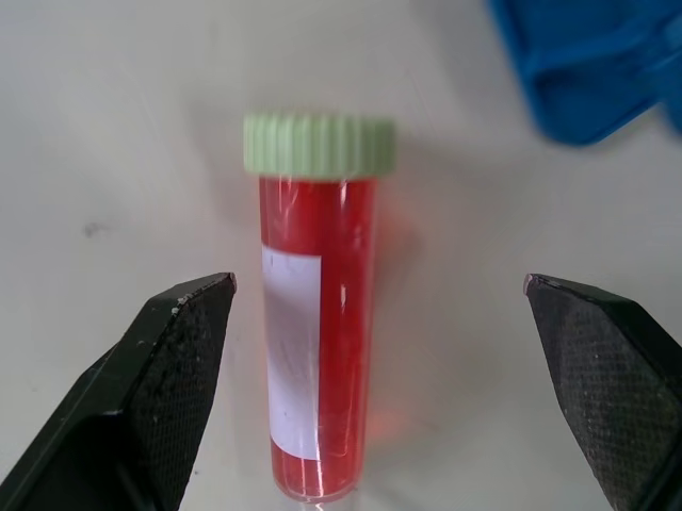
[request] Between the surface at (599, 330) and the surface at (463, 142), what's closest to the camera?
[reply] The surface at (599, 330)
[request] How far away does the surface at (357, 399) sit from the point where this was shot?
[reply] About 117 millimeters
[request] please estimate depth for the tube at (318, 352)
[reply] About 105 millimeters
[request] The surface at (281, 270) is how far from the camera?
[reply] About 100 millimeters
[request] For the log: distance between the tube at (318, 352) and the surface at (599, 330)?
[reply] About 61 millimeters
